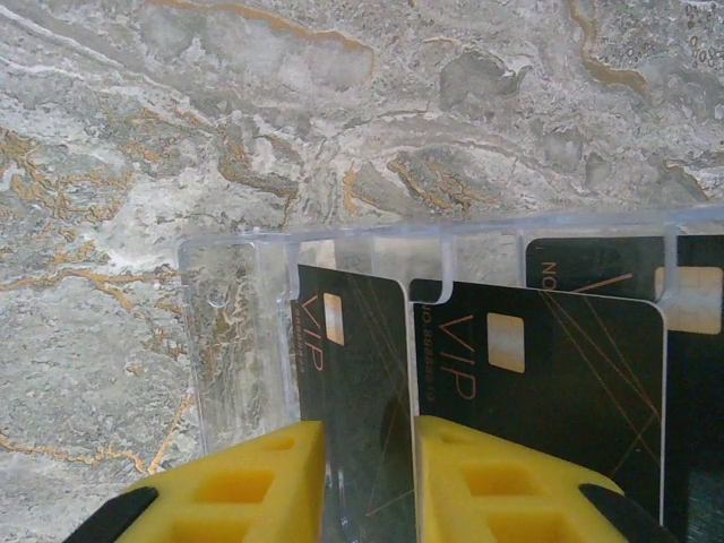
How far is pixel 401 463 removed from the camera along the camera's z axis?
0.093 m

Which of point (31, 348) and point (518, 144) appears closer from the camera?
point (31, 348)

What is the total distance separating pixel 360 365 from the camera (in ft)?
0.323

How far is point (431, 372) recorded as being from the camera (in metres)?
0.102

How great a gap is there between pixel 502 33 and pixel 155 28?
11.4 centimetres

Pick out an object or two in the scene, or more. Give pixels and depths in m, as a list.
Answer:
- black VIP credit card (362, 373): 0.098 m

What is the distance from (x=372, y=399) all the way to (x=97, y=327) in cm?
9.0

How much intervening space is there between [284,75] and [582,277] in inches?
4.18

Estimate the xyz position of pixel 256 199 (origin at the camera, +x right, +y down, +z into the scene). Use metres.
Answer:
(-0.034, -0.023, 0.140)

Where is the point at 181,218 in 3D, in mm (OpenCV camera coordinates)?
(-56, -16, 135)

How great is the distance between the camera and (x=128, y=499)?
2.44 inches

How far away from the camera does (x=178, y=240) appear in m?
0.135

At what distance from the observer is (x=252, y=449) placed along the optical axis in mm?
76

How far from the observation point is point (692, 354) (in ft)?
0.239

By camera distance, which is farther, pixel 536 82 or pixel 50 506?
pixel 536 82

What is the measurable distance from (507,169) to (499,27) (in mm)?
49

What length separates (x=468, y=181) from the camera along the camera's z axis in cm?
15.8

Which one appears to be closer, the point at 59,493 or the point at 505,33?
the point at 59,493
